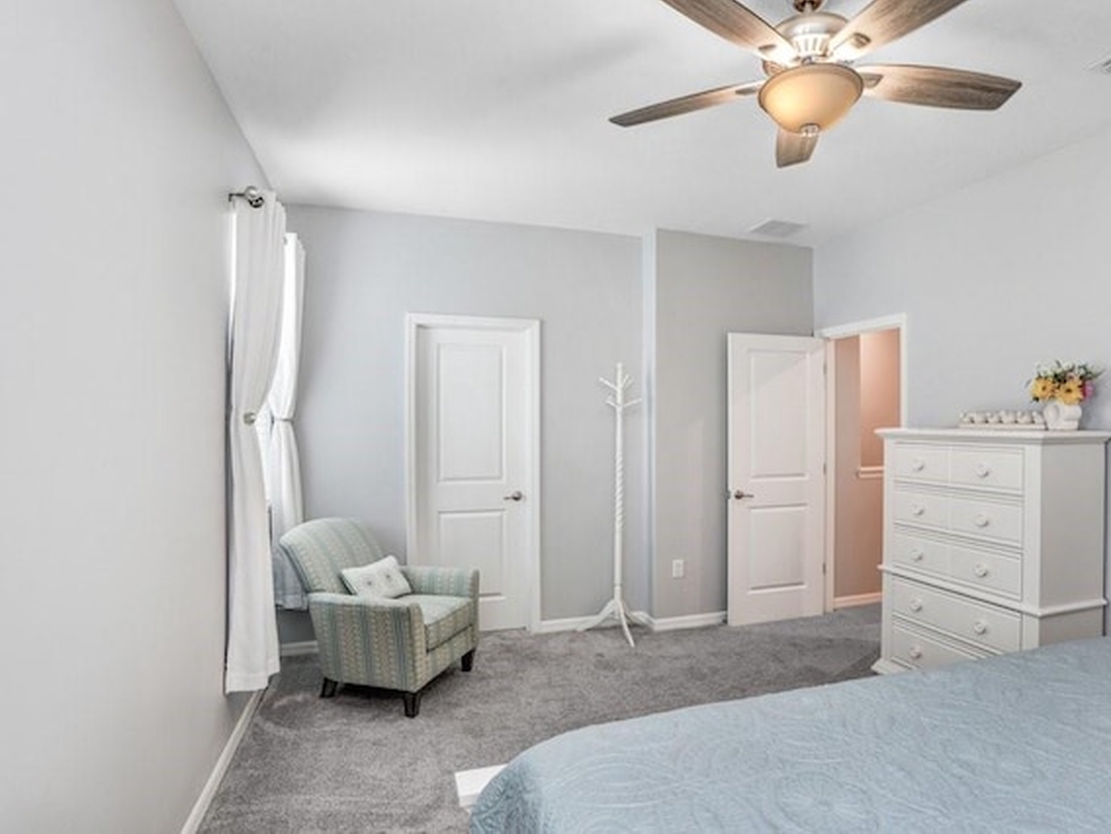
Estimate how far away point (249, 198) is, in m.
2.771
